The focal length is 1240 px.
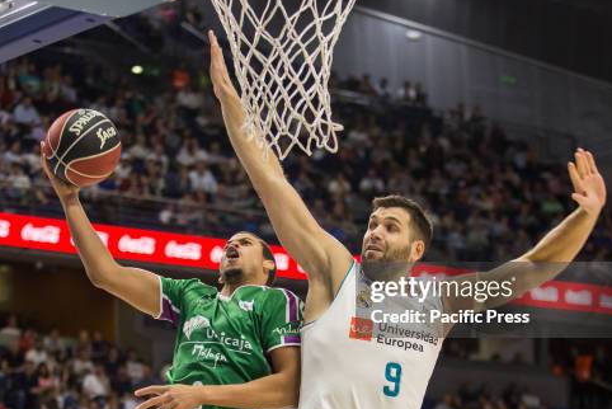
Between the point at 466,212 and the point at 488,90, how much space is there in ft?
13.4

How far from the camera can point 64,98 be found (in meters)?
16.1

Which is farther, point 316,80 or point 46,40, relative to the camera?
point 316,80

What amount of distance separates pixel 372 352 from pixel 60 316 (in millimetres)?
14729

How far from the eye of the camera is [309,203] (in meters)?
16.5

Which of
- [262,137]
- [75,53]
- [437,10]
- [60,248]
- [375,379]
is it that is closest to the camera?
[375,379]

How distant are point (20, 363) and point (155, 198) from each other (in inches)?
104

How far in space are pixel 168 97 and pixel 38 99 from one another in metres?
2.42

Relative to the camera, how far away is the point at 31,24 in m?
4.10

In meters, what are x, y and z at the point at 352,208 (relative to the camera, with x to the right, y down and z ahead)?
(0.64, 0.06, 17.12)

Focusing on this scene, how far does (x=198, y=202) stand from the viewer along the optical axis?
15.3 metres

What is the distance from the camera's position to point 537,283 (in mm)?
3927

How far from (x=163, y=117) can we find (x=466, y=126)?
5.65 m

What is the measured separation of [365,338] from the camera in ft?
12.9

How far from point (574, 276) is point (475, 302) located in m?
5.62

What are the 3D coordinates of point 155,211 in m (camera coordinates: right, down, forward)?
(-1.79, 0.08, 14.70)

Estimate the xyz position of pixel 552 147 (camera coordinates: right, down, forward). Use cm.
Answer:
(419, -96, 2106)

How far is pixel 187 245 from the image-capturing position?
14609mm

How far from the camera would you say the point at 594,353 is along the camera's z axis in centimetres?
1972

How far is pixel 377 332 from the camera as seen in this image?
12.9ft

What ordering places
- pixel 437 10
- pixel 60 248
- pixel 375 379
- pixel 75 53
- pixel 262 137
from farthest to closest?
pixel 437 10 > pixel 75 53 > pixel 60 248 > pixel 262 137 > pixel 375 379

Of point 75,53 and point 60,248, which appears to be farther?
point 75,53

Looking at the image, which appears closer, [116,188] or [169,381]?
[169,381]
